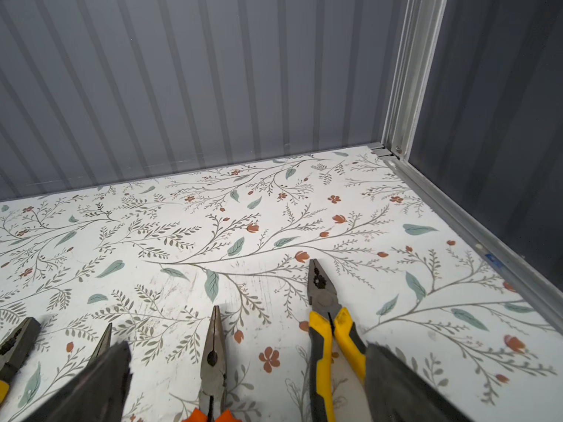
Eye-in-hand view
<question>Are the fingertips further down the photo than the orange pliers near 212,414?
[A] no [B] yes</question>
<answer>A</answer>
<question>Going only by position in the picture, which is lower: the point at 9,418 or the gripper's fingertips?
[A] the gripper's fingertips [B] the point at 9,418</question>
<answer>B</answer>
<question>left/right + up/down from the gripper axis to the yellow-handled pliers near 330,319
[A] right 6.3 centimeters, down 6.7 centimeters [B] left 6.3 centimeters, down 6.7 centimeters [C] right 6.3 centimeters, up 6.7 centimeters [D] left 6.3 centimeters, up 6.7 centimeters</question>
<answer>A</answer>
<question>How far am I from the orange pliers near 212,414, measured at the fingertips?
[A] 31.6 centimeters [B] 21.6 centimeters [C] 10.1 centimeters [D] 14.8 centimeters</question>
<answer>C</answer>
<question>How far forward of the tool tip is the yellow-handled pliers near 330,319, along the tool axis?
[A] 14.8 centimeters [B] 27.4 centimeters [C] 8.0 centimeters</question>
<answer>C</answer>
